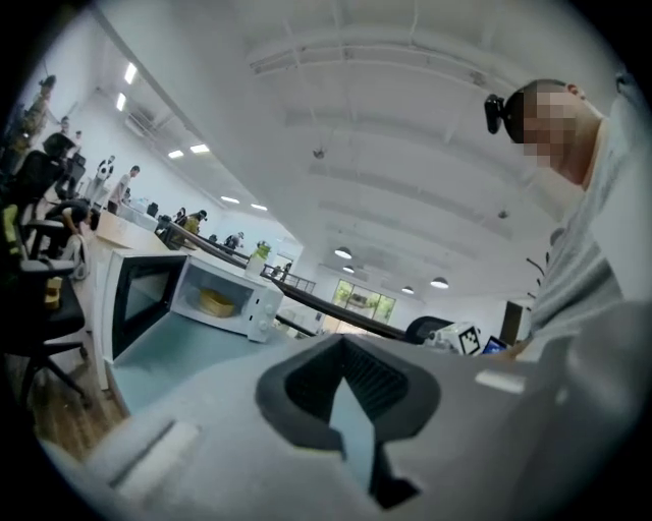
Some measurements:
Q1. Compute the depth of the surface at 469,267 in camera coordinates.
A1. About 3990 millimeters

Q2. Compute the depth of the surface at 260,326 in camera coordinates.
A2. About 584 millimeters

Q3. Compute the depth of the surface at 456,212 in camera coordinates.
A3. About 2810 millimeters

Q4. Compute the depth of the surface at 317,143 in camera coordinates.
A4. About 2708 millimeters

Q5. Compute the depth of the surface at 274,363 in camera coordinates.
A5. About 64 millimeters

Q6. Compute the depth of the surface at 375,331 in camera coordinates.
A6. About 867 millimeters

